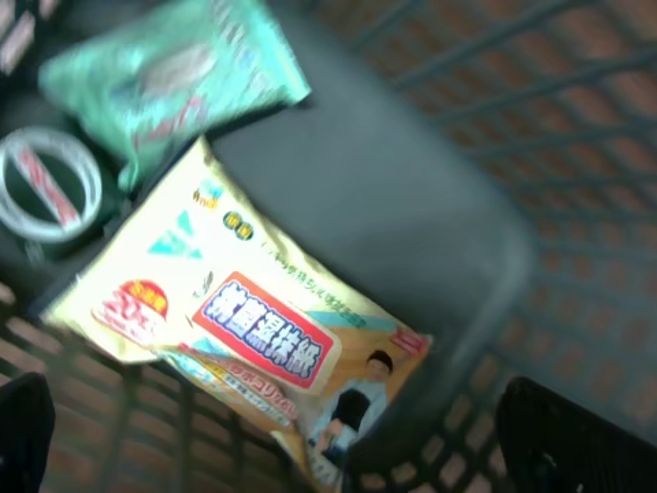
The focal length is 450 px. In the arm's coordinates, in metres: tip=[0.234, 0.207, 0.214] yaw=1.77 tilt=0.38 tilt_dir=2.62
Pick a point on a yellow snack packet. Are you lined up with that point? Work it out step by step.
Yellow snack packet: at (249, 322)
Where the gripper would land: (202, 258)
Error right in the image ≈ 0.027 m
Error up in the image ≈ -0.039 m
Image right, in the arm's axes = (cos(yaw), sin(yaw)) = (cos(1.77), sin(1.77)) = (-0.198, 0.980)
Image up, in the arm's axes = (-sin(yaw), cos(yaw)) = (-0.980, -0.198)
Move = error right · image right + error up · image up = 0.027 · (-0.198, 0.980) + (-0.039) · (-0.980, -0.198) = (0.033, 0.034) m
Target = tip + move = (0.234, 0.207) + (0.033, 0.034) = (0.267, 0.241) m
Distance to move = √(0.033² + 0.034²) = 0.047 m
Lined up (within 0.02 m)? 0.047 ≥ 0.02, so no
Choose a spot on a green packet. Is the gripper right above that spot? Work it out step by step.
Green packet: at (181, 66)
Where the gripper would land: (202, 258)
Error right in the image ≈ -0.008 m
Error up in the image ≈ 0.106 m
Image right, in the arm's axes = (cos(yaw), sin(yaw)) = (cos(1.77), sin(1.77)) = (-0.198, 0.980)
Image up, in the arm's axes = (-sin(yaw), cos(yaw)) = (-0.980, -0.198)
Move = error right · image right + error up · image up = -0.008 · (-0.198, 0.980) + 0.106 · (-0.980, -0.198) = (-0.102, -0.029) m
Target = tip + move = (0.234, 0.207) + (-0.102, -0.029) = (0.132, 0.178) m
Distance to move = √((-0.102)² + (-0.029)²) = 0.106 m
Lined up (within 0.02 m)? 0.106 ≥ 0.02, so no
